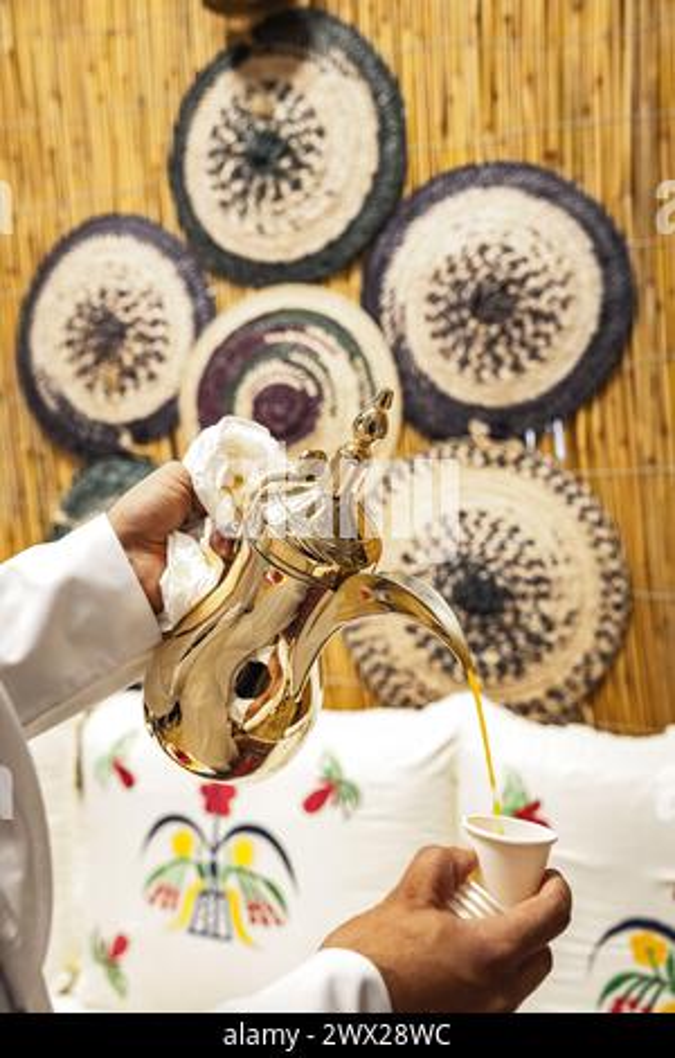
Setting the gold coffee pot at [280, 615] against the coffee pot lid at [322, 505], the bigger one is the gold coffee pot.
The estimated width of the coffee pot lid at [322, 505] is 3 inches.
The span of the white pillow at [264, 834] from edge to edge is 17 inches.
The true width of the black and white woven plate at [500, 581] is 12 inches.
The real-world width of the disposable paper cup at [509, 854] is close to 2 inches.
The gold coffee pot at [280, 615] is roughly 7 inches across.
